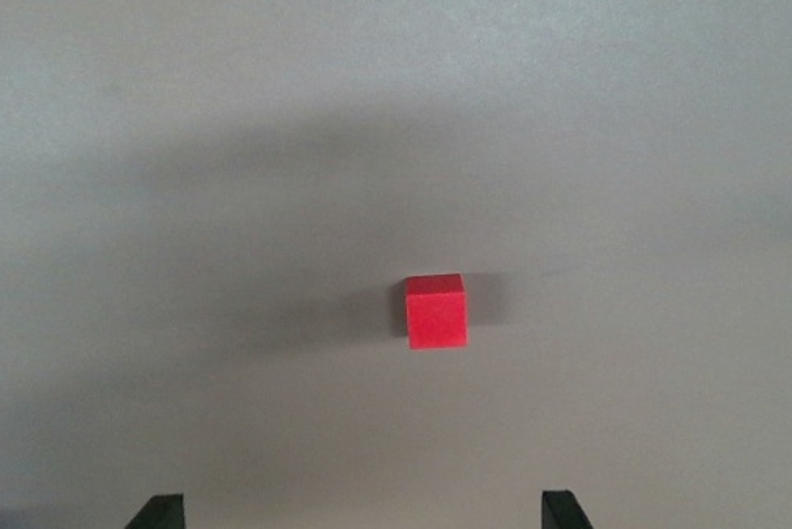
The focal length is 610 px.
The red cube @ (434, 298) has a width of 3.4 cm.
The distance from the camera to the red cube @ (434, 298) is 35.9 cm.
